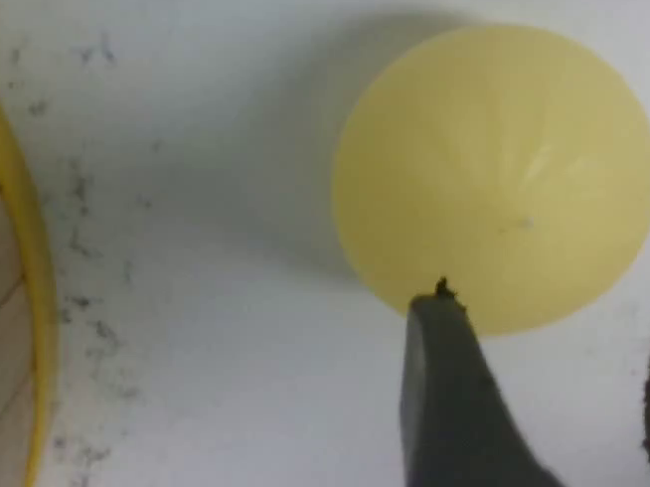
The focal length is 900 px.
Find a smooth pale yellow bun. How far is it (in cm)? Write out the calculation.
Position in the image: (495, 157)
Endpoints: (494, 26), (494, 333)
Size in pixels = 333 - 26 = 307 px
True size ≈ 5.4 cm
Depth = focal length * true size / size in pixels = 900 * 5.4 / 307 = 15.8 cm
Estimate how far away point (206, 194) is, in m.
0.189
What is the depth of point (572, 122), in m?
0.149
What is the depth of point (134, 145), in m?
0.188
